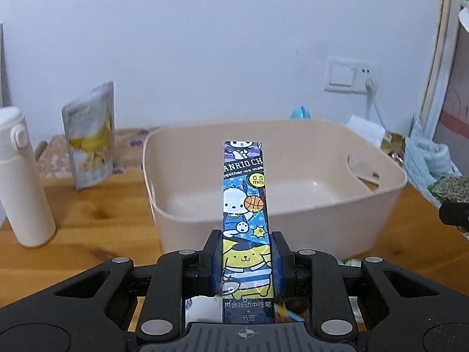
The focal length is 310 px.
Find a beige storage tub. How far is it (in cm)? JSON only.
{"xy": [319, 212], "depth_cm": 27.4}
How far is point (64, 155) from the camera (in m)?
0.55
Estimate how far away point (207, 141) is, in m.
0.43
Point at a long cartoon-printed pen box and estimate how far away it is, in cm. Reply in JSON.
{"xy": [246, 262], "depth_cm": 12.7}
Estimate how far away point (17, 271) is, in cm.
29.1
